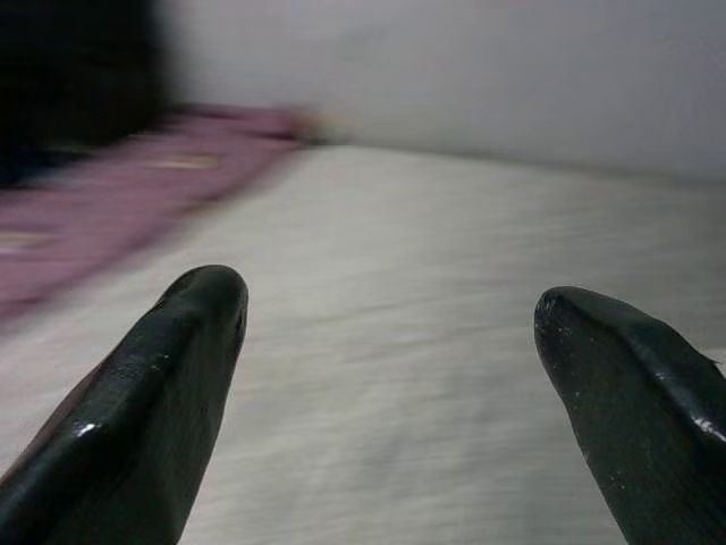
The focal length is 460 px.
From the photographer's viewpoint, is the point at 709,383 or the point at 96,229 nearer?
the point at 709,383

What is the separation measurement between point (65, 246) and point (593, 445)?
3.006ft

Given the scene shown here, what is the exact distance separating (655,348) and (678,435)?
0.044 ft

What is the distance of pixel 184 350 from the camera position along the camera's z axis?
0.07 meters

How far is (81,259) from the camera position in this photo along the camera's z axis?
0.79 m

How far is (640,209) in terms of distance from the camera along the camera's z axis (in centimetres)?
108.8

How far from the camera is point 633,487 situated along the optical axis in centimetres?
7.1

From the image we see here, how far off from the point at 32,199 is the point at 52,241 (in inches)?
6.66

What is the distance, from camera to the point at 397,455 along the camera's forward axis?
48.7cm

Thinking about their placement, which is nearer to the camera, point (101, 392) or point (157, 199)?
point (101, 392)

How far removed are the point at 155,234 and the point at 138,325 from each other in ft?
2.89

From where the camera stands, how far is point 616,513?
75mm

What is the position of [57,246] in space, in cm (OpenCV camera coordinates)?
(-53.4, -4.3, 80.1)

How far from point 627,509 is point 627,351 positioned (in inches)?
0.98

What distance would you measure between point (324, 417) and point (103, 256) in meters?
0.54

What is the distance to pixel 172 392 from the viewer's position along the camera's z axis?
64 millimetres

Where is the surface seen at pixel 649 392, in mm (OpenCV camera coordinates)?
(40, 17, 65)

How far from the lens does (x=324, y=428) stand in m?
0.51

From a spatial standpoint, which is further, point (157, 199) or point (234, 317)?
point (157, 199)

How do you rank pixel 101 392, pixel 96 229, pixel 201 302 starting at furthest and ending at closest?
pixel 96 229, pixel 201 302, pixel 101 392

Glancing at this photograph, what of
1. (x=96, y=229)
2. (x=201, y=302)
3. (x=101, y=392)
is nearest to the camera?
(x=101, y=392)

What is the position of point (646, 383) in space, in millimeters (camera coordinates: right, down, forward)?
(40, 16, 66)

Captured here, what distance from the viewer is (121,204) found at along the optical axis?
902 millimetres
